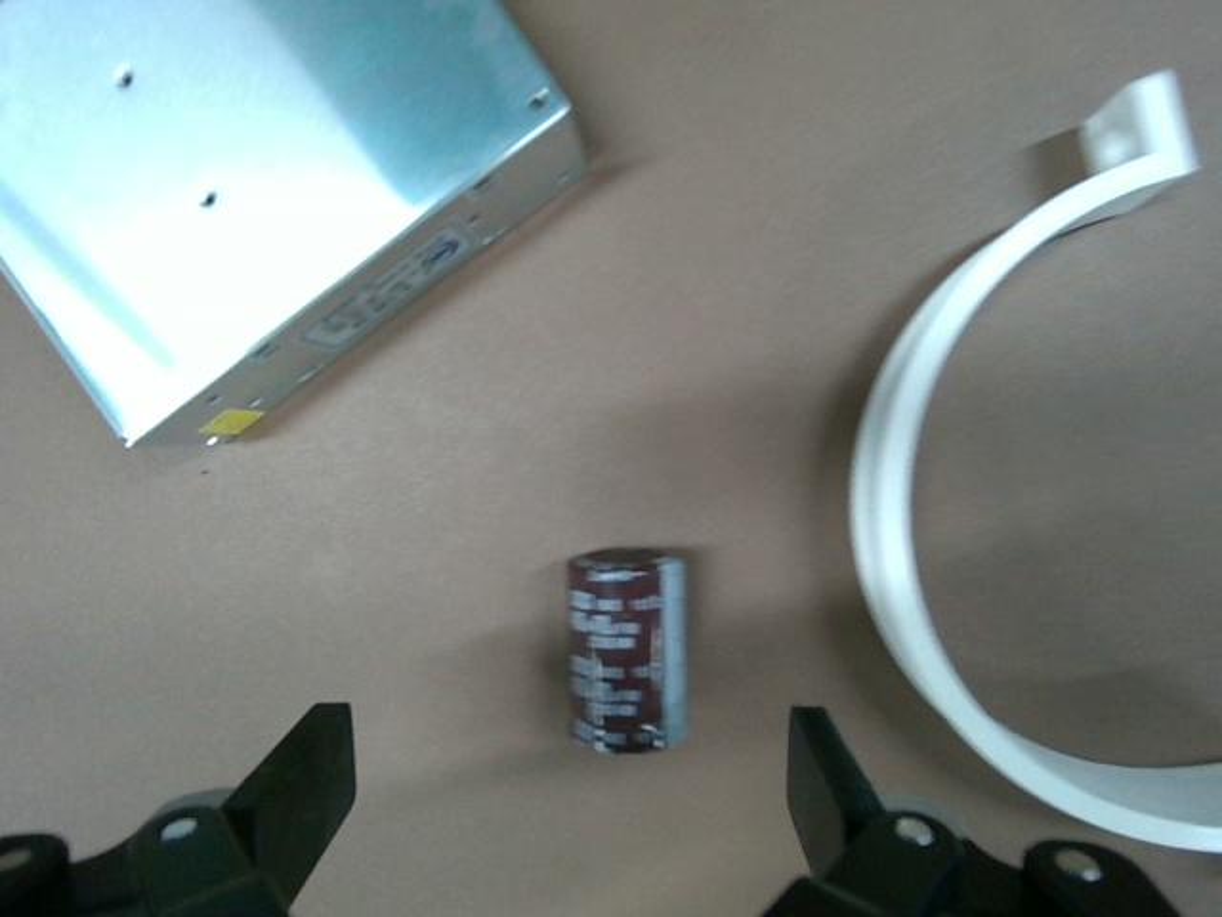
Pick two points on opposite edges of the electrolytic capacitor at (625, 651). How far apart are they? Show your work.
Real size ≈ 2.9 cm
Endpoints: (571, 651), (688, 651)
Apparent size = 688 - 571 = 117 px
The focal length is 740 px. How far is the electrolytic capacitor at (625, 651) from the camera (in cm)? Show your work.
Depth = focal length * real size / apparent size = 740 * 2.9 / 117 = 18.3 cm
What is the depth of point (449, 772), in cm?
21.1
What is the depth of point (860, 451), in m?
0.189
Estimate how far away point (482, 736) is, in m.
0.210
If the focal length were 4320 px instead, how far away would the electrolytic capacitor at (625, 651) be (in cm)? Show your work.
Depth = focal length * real size / apparent size = 4320 * 2.9 / 117 = 107.1 cm
